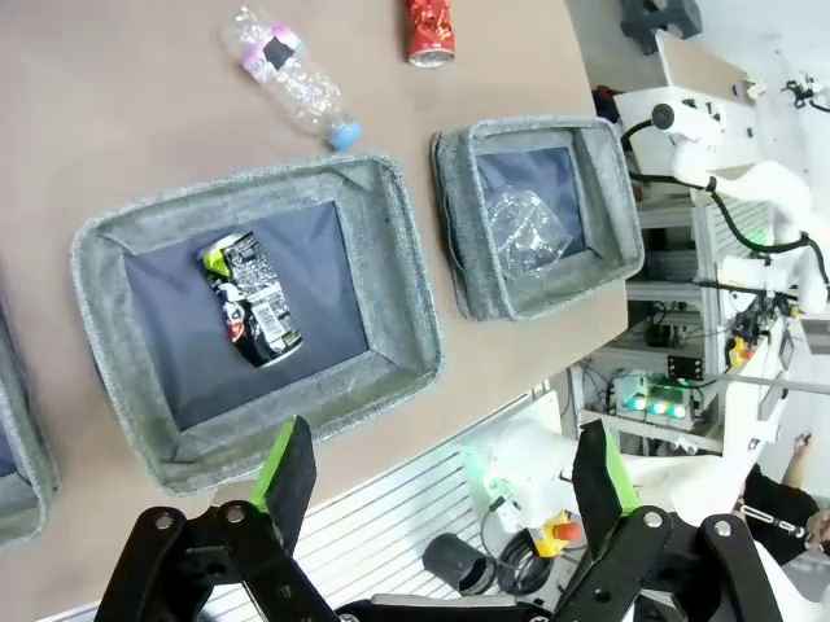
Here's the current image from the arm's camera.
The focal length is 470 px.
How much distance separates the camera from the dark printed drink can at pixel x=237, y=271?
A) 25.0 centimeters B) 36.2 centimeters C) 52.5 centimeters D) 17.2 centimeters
B) 36.2 centimeters
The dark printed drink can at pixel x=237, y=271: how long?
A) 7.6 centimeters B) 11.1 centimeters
B) 11.1 centimeters
